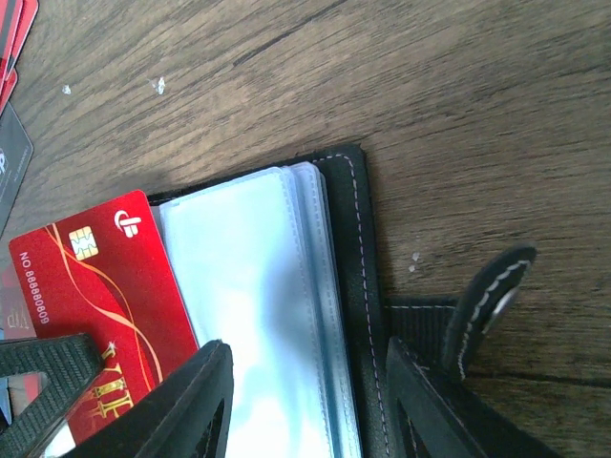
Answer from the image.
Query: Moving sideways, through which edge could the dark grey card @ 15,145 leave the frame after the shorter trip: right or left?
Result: Left
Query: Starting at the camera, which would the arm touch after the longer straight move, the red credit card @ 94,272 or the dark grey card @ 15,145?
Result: The dark grey card
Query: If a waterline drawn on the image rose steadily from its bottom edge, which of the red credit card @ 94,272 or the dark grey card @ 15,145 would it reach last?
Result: The dark grey card
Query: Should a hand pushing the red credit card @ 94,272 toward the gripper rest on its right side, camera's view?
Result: No
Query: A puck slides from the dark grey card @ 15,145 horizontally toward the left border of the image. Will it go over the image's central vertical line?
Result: No
